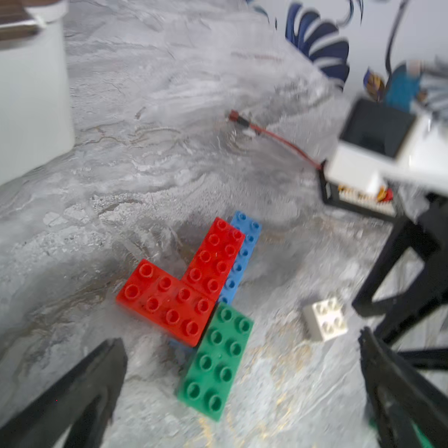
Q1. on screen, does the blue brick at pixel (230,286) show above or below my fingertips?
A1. above

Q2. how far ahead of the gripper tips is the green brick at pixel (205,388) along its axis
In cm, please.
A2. 3.4 cm

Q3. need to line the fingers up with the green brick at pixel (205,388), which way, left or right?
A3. left

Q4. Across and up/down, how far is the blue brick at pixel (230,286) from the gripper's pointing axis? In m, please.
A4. 0.011 m left, 0.063 m down

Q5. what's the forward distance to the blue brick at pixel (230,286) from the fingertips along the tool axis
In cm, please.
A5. 10.3 cm

